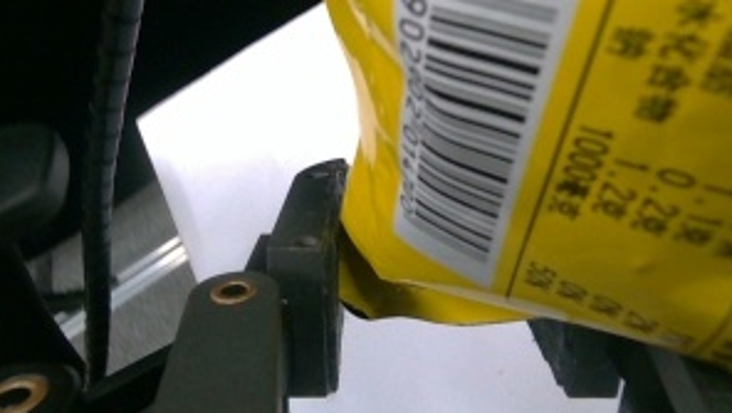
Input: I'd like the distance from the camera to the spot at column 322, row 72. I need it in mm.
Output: 364 mm
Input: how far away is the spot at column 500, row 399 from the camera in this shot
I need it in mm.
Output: 200 mm
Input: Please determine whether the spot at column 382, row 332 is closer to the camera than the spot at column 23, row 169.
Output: Yes
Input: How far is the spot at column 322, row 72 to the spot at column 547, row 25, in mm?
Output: 333 mm
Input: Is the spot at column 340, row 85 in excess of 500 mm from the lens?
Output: No
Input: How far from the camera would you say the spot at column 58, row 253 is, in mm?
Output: 1446 mm
